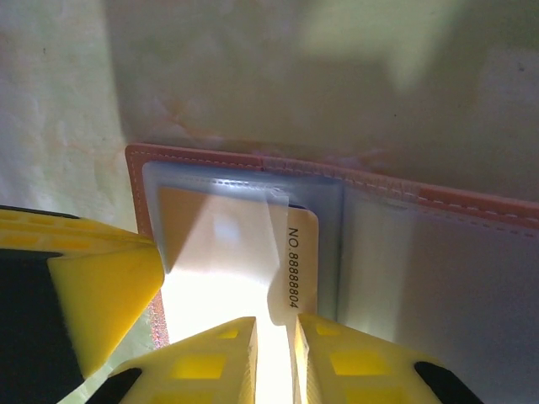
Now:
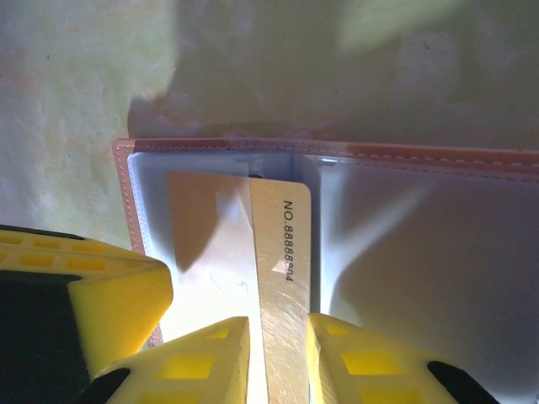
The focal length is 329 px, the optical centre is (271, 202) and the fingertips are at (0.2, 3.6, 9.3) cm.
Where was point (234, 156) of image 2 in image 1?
[269, 178]
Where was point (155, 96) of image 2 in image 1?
[169, 103]
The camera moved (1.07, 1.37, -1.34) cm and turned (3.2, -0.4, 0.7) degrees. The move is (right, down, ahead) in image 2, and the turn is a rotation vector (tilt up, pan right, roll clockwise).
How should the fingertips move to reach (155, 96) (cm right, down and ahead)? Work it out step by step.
Same point in image 1: (169, 103)
Lens distortion: small
Without the rotation = (169, 103) rotated by (-3.2, 0.4, -0.7) degrees = (172, 124)
Disparity in y = 124 - 96 = 28 px
Pixels from centre = 124 - 202 = -78 px
Depth = (focal length × move down - pixels from centre × move ahead) / disparity = (329 × 1.37 - (-78) × (-1.34)) / 28 = (450.73 - 104.52) / 28 = 346.21 / 28 = 12.4 cm
Right of the camera = (x - centre x) × depth / focal length = (155 - 271) × 12.4 / 329 = -4.4 cm
Down from the camera = (y - centre y) × depth / focal length = (96 - 202) × 12.4 / 329 = -4.0 cm
Offset = (right, down, depth) - fingertips = (-4.4, -4.0, 12.4) - (0.2, 3.6, 9.3) = (-4.6, -7.6, 3.1) cm
Would the fingertips close on that exact spot? no
